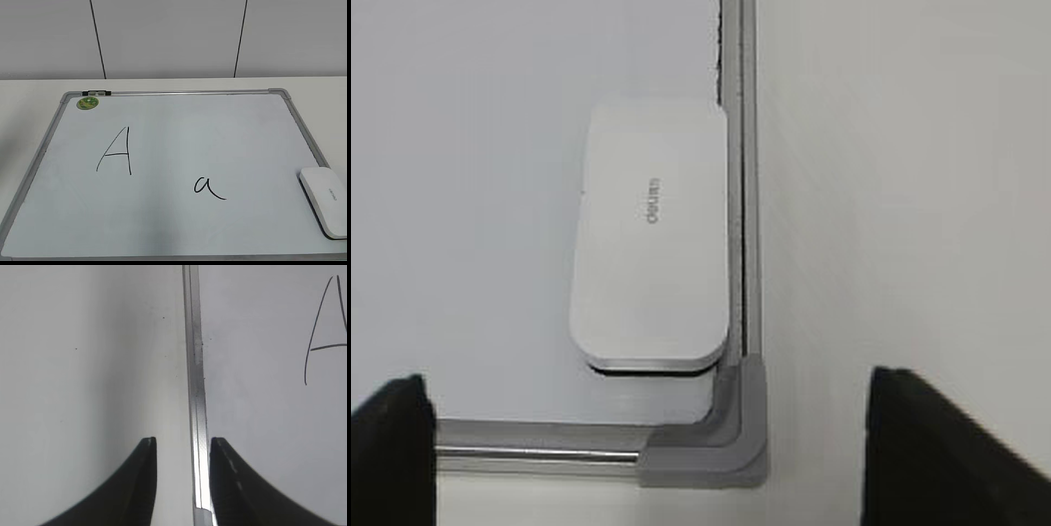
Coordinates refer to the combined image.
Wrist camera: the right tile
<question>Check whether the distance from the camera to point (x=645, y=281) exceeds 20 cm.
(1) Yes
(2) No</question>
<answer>1</answer>
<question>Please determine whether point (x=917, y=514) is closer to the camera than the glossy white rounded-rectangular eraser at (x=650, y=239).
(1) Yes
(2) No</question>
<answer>1</answer>
